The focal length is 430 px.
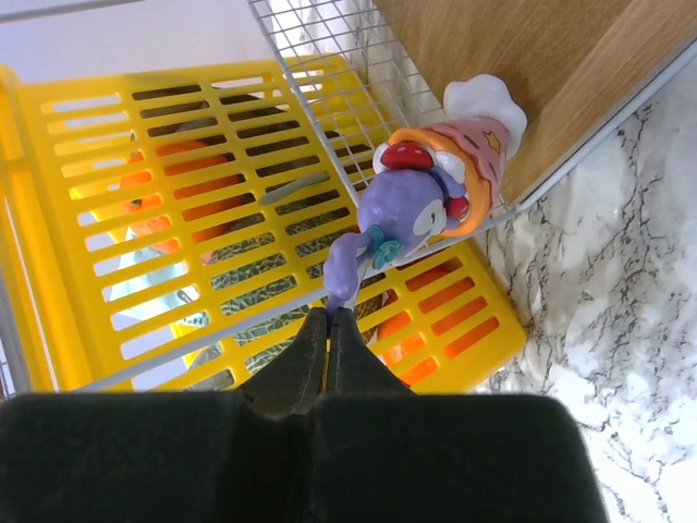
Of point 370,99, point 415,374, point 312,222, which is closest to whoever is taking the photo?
point 415,374

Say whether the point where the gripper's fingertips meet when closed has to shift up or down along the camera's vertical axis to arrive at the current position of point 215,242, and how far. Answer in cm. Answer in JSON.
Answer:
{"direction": "up", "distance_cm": 3.1}

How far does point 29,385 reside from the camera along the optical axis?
158 millimetres

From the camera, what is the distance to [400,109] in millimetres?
296

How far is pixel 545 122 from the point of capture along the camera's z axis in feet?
0.585

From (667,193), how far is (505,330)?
0.387 ft

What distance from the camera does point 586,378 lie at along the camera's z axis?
23.5 centimetres

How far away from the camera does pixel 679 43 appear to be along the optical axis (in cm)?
12.6

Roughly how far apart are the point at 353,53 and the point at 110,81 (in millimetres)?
168

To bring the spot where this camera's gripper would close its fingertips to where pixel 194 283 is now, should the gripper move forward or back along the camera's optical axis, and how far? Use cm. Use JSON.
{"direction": "forward", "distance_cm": 7.0}

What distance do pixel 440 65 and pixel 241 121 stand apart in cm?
12.8

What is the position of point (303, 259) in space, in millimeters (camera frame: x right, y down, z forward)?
(-27, -2, 239)

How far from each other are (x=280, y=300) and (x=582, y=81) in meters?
0.165

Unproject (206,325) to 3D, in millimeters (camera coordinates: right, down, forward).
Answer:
(-73, 31, 213)

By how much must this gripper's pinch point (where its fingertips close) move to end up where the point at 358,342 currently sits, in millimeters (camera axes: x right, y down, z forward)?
(8, 1, -39)

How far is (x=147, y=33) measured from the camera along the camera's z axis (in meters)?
0.405

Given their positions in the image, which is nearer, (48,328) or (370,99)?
(48,328)

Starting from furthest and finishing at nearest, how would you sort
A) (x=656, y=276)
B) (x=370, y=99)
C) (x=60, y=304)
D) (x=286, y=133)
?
(x=370, y=99)
(x=286, y=133)
(x=60, y=304)
(x=656, y=276)

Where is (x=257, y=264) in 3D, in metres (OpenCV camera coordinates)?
(-0.051, 0.000, 0.234)

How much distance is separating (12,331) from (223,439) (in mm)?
174

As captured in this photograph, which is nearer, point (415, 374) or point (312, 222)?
point (415, 374)

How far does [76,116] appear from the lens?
0.816 feet

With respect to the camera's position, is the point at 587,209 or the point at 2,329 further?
the point at 587,209

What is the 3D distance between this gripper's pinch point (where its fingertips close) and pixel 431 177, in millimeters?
61

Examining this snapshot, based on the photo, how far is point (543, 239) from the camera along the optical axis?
22.3 cm

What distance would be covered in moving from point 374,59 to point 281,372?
27.0cm

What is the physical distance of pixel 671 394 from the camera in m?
0.189
